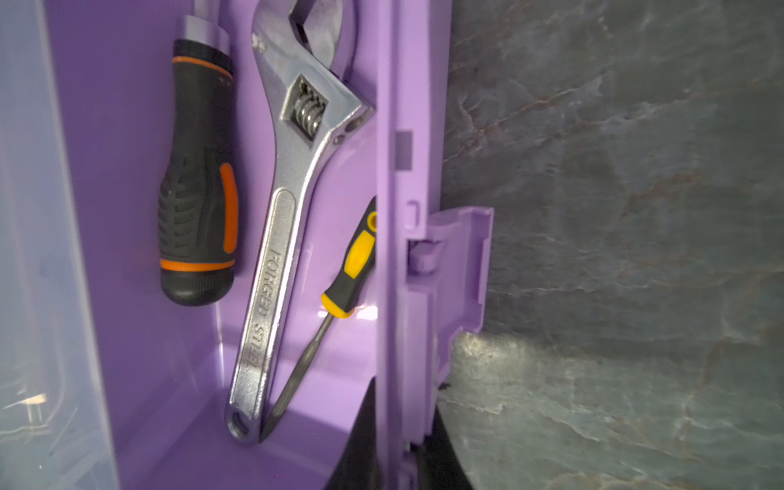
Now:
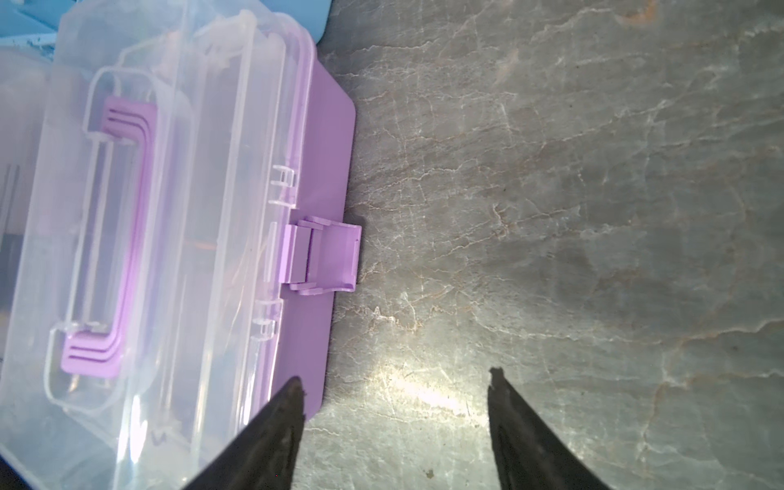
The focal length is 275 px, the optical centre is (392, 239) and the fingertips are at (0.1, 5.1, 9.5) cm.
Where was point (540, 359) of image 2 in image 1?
[538, 322]
